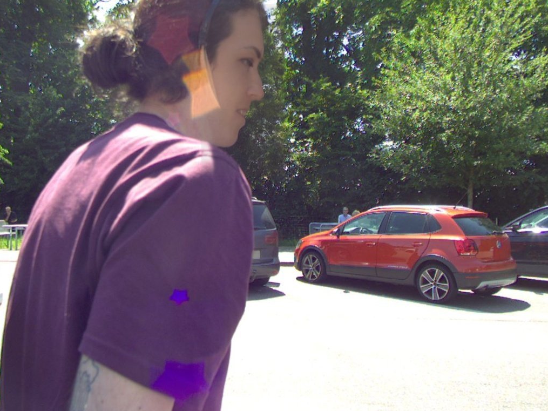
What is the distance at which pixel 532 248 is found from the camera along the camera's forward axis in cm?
1066

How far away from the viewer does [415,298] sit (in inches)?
353

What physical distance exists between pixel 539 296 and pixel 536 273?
1276 millimetres

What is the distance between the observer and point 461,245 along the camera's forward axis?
28.4 ft

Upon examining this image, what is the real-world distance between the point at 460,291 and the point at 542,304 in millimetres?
1151

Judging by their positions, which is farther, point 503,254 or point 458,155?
point 458,155

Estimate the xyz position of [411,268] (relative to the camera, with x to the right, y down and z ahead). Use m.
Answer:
(2.31, 0.97, 9.17)

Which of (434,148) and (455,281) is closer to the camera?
(455,281)

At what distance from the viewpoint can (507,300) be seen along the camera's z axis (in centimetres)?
903

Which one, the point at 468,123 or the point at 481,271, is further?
the point at 468,123

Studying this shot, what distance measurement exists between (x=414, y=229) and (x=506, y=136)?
31.6 feet

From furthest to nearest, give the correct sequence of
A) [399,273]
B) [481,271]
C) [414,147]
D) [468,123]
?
[414,147]
[468,123]
[399,273]
[481,271]

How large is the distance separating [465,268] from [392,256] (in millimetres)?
1244

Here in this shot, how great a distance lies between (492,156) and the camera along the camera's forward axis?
57.6 feet

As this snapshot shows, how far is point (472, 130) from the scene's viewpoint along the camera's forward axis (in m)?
17.3

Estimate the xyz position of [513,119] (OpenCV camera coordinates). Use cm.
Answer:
(697, -238, 1669)

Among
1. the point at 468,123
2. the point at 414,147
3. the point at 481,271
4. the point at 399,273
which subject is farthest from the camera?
the point at 414,147

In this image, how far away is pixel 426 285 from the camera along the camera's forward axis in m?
8.96

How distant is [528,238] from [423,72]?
490 inches

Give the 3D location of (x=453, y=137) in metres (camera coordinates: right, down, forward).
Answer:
(5.61, -1.98, 17.47)

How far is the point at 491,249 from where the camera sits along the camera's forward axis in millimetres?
8777

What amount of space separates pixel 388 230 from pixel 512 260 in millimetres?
1827

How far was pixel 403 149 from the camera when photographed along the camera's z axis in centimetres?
1874
